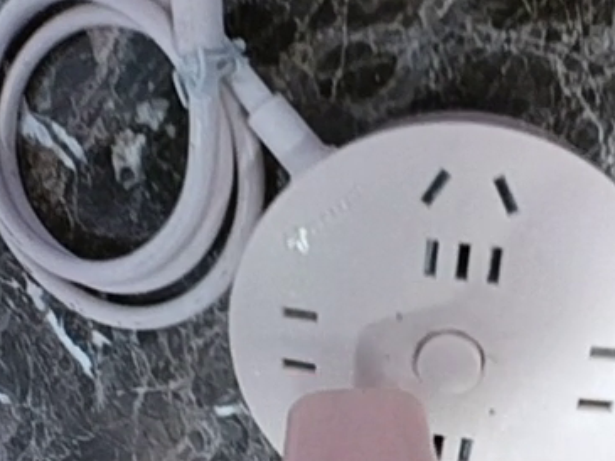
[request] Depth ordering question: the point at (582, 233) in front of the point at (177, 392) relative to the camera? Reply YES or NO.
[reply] YES.
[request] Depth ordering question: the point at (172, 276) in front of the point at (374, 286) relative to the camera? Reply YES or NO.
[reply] NO.
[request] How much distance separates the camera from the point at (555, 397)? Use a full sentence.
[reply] As far as I can tell, the point at (555, 397) is 11.2 cm from the camera.
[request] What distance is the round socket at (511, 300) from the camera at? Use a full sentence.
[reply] The camera is separated from the round socket at (511, 300) by 11.0 cm.
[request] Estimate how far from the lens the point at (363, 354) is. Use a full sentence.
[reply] In camera coordinates, the point at (363, 354) has a depth of 12.2 cm.
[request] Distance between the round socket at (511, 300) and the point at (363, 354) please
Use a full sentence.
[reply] The distance from the round socket at (511, 300) to the point at (363, 354) is 3.3 cm.
